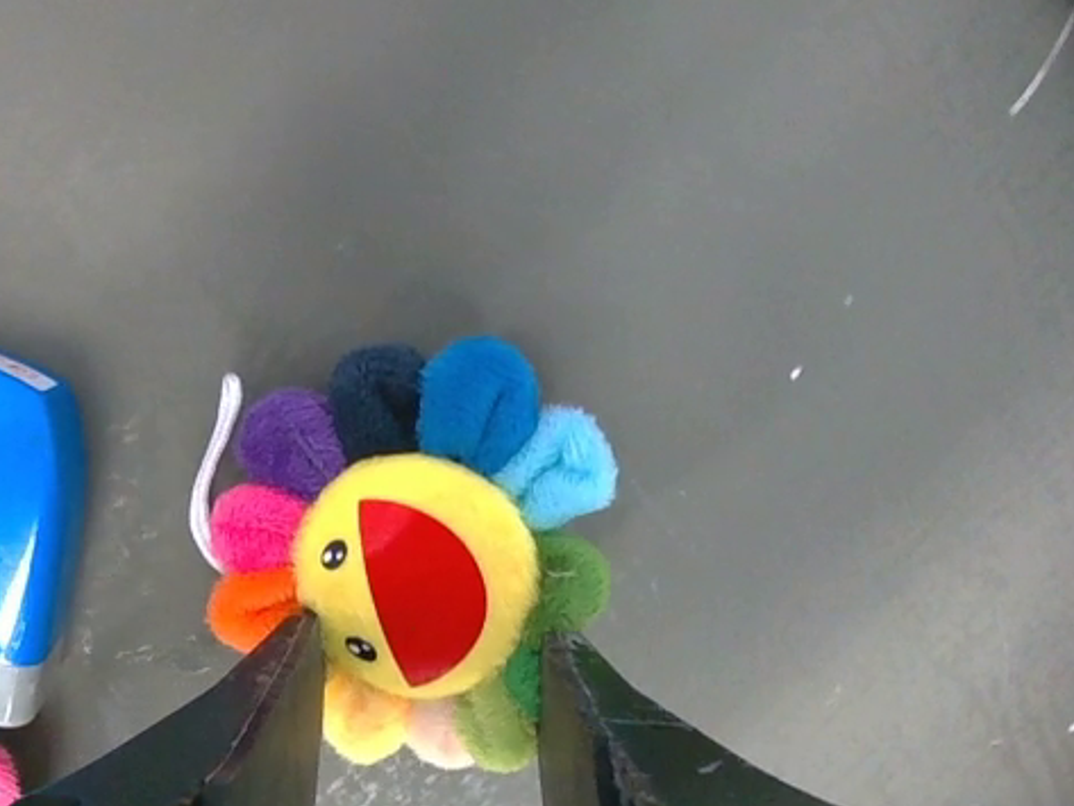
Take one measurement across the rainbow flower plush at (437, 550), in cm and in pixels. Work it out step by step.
True size ≈ 6.0 cm
Edge pixels: (210, 536), (605, 562)
Size in the image = √((605 - 210)² + (562 - 536)²) = 396 px
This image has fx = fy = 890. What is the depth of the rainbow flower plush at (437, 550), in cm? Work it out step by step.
Depth = focal length × true size / size in the image = 890 × 6.0 / 396 = 13.5 cm
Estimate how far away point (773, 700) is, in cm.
17.3
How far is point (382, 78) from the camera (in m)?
0.134
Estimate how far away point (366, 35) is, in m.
0.132
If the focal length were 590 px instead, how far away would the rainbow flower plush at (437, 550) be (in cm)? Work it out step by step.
Depth = focal length × true size / size in the image = 590 × 6.0 / 396 = 8.9 cm
